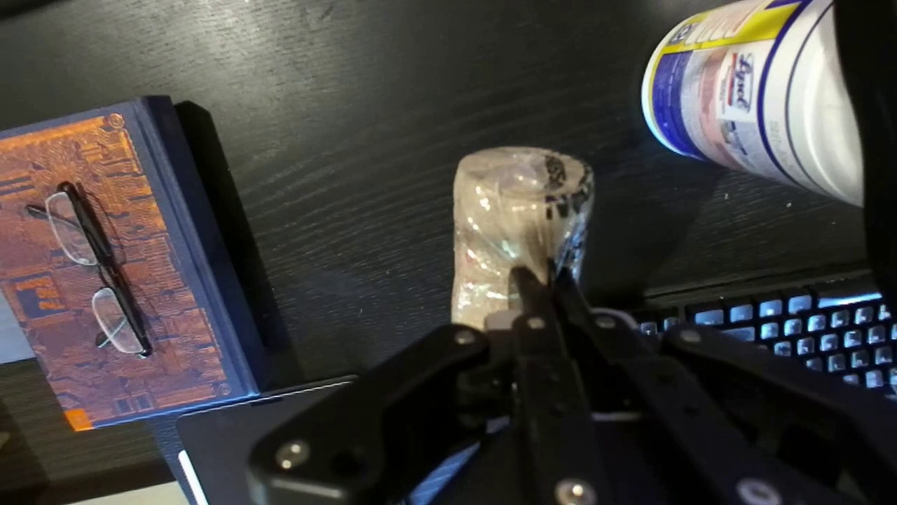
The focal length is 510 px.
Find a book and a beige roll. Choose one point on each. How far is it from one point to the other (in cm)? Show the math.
Book: pixel (158, 274), depth ≈ 37.5 cm
Beige roll: pixel (514, 203), depth ≈ 16.3 cm
Gap in the image plane ≈ 23.6 cm
Depth gap = 37.5 - 16.3 = 21.2 cm
Straight-line distance = √(gap in the image plane² + depth gap²) = √(23.6² + 21.2²) = 31.7 cm
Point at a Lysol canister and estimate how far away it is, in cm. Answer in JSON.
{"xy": [750, 97], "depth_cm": 25.2}
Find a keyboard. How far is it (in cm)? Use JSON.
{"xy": [791, 330], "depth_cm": 41.7}
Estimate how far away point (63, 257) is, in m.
0.370
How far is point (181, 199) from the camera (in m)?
0.362
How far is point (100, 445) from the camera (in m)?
1.143
